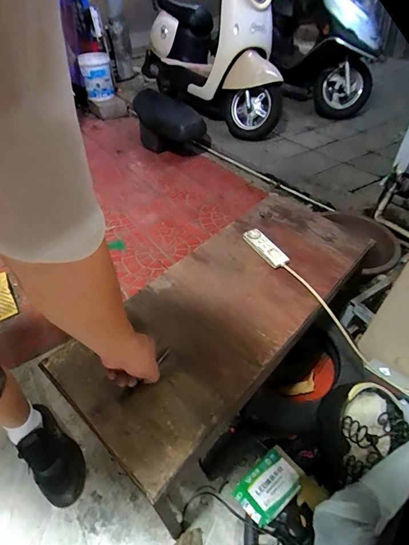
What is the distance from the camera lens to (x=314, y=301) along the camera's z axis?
74.5 cm

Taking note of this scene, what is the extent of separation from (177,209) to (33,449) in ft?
4.091

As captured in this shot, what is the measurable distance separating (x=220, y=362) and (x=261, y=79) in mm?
2077

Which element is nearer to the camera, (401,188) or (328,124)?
(401,188)

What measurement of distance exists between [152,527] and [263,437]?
0.340 metres

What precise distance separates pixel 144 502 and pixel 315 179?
162.7 cm

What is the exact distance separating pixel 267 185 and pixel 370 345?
1.194 m

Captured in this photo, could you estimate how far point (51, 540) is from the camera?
29.77 inches

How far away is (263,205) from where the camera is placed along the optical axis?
102.1cm

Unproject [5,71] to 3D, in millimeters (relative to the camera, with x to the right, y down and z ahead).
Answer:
(-88, -89, 144)

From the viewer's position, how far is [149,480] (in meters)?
0.511

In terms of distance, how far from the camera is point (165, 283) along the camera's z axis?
79.6 centimetres

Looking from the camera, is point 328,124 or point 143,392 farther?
point 328,124

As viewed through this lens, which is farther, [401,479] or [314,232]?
[314,232]

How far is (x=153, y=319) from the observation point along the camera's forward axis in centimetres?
73.3

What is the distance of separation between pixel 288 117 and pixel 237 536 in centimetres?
246.5

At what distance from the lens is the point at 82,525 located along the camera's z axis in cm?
76.8

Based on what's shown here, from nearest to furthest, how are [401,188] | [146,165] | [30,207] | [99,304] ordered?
[30,207] < [99,304] < [401,188] < [146,165]

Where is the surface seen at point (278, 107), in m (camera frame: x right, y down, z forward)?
(0.484, -1.082, 2.122)

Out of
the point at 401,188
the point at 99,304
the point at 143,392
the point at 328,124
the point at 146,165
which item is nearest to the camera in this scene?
the point at 99,304

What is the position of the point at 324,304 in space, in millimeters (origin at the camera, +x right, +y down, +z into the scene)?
(280, 74, 757)

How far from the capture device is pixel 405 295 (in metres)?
0.774

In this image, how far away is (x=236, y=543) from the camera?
74.5cm
